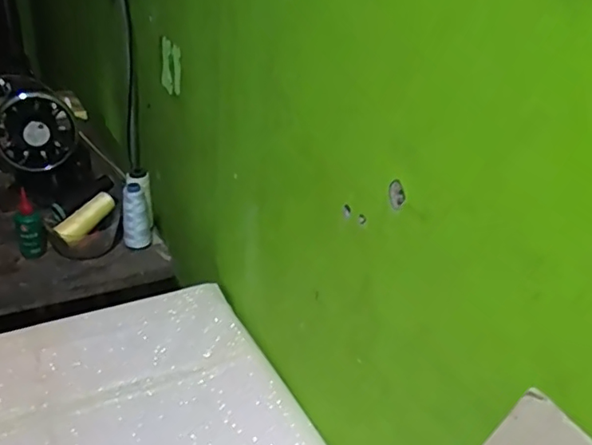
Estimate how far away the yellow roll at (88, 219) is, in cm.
98.3
